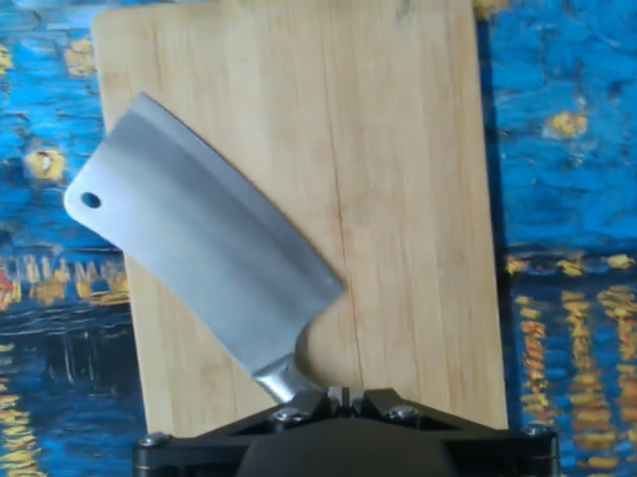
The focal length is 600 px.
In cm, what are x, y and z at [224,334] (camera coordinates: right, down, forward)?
(-5.9, 6.1, 38.4)

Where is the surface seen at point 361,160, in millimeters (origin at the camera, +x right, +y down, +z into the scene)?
(27, -49, 378)

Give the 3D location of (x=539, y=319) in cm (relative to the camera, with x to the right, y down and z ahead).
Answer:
(15.1, 5.6, 40.3)

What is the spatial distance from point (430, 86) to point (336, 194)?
3.54 inches

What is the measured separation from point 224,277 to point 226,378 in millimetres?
66

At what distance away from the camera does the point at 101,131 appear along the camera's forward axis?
15.36 inches

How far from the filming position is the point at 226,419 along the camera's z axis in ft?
1.291

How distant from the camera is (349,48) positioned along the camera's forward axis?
0.371 meters

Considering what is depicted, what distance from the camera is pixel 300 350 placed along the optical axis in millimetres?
390

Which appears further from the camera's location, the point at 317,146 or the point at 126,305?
the point at 126,305

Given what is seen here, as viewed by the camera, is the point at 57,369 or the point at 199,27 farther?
the point at 57,369

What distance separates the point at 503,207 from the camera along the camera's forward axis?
39.6 cm

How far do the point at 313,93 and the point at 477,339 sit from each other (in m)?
0.191

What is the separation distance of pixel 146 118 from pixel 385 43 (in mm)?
154

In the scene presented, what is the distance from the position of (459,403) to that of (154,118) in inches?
10.50

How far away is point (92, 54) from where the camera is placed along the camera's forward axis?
38.7cm

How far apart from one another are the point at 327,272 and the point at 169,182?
113 millimetres

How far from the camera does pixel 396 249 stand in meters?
0.383

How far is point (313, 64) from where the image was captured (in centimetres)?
37.2

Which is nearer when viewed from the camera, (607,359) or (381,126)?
(381,126)

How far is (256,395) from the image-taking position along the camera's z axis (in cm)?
39.2
